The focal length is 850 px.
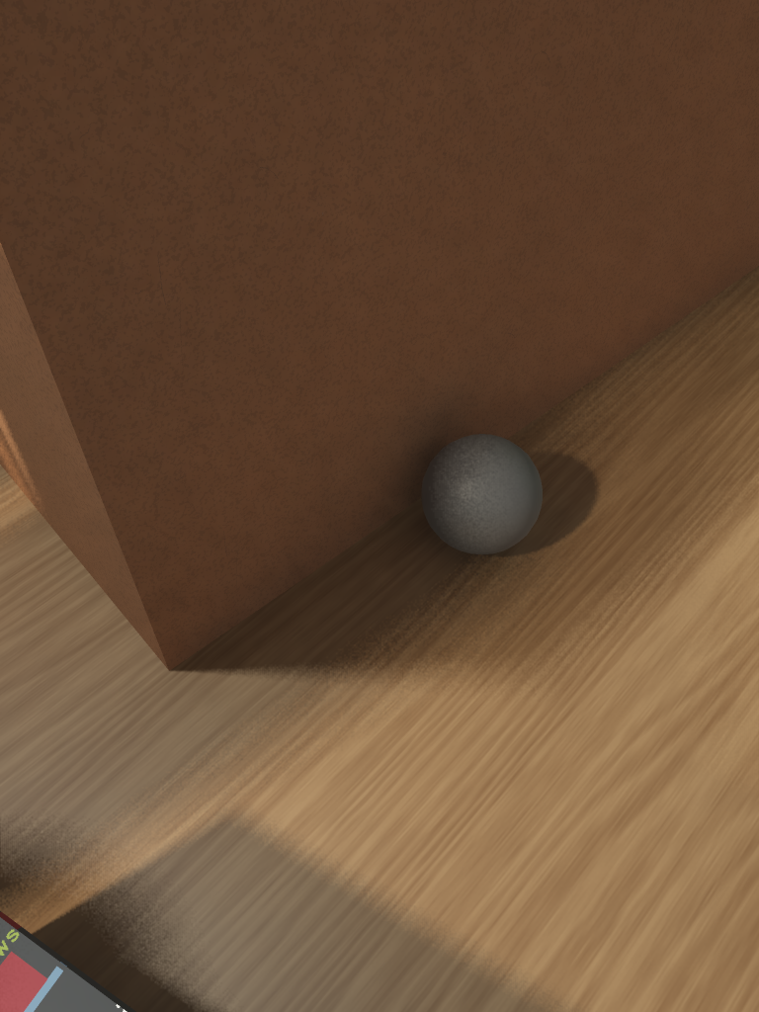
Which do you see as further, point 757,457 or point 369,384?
point 757,457

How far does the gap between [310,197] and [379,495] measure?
0.381ft

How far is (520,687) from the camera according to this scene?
0.255 m

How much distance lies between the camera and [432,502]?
0.270 meters

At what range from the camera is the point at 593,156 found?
25.7 cm

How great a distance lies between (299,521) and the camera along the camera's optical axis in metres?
0.262

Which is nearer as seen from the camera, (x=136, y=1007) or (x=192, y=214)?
(x=192, y=214)

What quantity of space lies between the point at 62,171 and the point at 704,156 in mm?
241

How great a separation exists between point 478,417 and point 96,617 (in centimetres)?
14.7

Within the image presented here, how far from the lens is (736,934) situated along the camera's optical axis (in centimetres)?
20.9

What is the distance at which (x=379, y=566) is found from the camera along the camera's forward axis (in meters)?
0.286

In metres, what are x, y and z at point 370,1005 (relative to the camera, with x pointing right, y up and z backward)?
(-0.002, -0.118, -0.200)

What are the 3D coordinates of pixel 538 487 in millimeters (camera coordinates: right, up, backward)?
(51, 6, -270)

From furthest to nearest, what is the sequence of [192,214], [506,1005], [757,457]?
[757,457] > [506,1005] > [192,214]

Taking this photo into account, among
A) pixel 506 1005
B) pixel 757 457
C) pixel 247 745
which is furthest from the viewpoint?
pixel 757 457

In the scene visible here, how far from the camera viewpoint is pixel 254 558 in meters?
0.257

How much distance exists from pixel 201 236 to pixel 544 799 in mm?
169

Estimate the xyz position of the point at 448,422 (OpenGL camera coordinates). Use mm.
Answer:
(23, 29, -289)

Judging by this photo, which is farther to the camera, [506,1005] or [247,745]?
[247,745]

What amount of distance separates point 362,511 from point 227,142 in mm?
139

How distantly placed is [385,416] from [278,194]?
90 mm

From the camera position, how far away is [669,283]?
34.4 cm

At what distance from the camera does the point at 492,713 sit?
0.820 ft
